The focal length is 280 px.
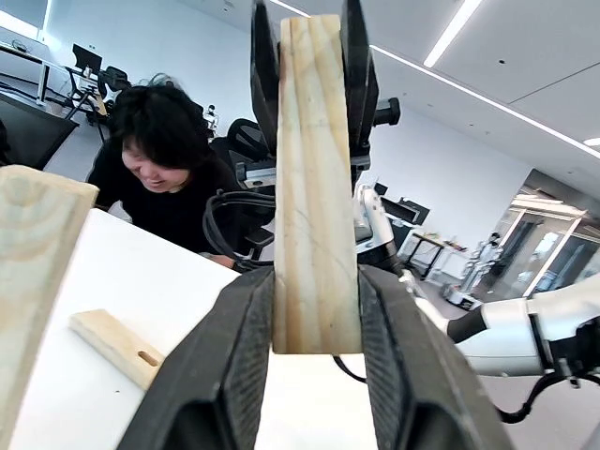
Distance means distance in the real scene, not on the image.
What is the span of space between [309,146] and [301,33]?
6.0 centimetres

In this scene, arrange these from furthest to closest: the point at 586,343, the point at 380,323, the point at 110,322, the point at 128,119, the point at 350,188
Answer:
the point at 128,119 → the point at 110,322 → the point at 586,343 → the point at 350,188 → the point at 380,323

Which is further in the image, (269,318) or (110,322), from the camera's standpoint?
(110,322)

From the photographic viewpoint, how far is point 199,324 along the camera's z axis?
6.4 centimetres

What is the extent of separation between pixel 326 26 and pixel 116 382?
36.8 centimetres

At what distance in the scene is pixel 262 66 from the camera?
0.395 feet

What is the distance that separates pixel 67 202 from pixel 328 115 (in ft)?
0.356

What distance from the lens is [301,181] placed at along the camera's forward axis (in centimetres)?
10.2

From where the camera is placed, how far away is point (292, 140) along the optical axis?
0.108m

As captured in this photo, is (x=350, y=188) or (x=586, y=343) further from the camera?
(x=586, y=343)

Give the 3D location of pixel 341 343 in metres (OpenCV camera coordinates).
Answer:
(0.010, 0.030, 0.086)

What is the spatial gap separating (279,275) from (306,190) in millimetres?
32

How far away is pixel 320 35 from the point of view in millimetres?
125

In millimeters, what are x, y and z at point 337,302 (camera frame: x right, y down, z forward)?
(9, 18, 90)

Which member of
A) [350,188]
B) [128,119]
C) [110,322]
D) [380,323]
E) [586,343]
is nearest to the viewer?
[380,323]

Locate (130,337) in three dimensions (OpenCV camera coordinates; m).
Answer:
(-0.214, 0.110, 0.342)

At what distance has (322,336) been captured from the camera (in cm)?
8.8

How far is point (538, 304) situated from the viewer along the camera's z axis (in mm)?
271

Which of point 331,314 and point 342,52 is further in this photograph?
point 342,52

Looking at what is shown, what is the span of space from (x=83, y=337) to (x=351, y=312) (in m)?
0.376

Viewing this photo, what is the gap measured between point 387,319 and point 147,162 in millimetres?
896

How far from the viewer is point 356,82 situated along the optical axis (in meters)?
0.125

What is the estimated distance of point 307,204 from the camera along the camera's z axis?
0.099m
